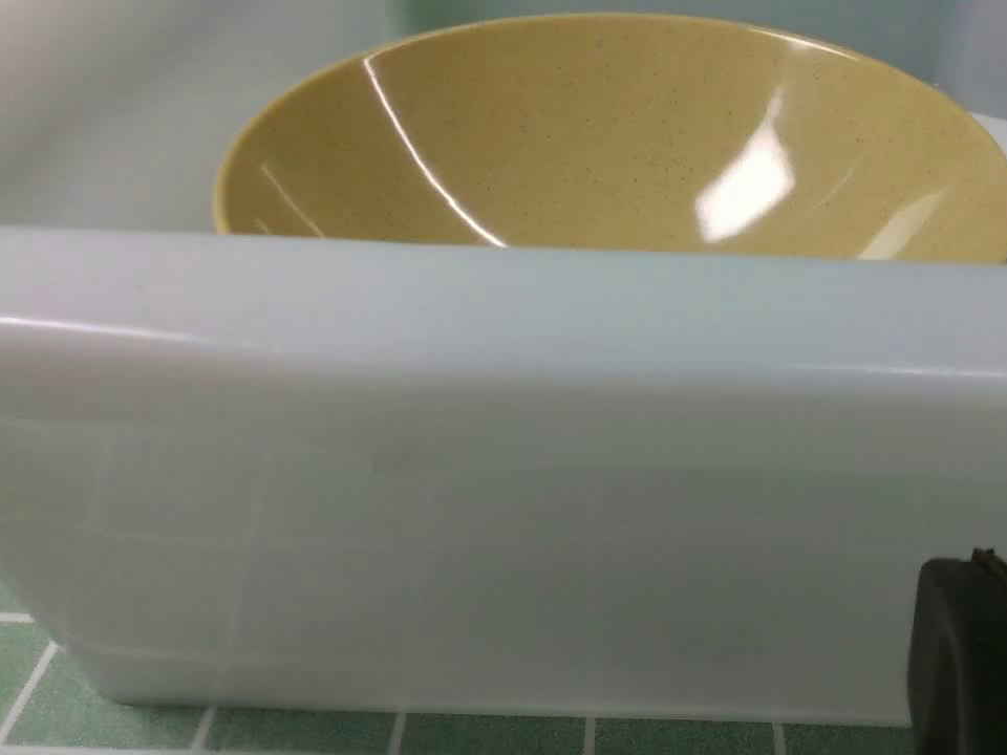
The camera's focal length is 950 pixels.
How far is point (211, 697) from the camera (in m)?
0.239
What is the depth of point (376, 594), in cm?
19.3
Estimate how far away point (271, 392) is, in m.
0.124
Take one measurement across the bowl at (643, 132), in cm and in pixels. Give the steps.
Real size ≈ 21.8 cm
Endpoints: (255, 118), (995, 145)
Apparent size = √((995 - 255)² + (145 - 118)²) = 740 px
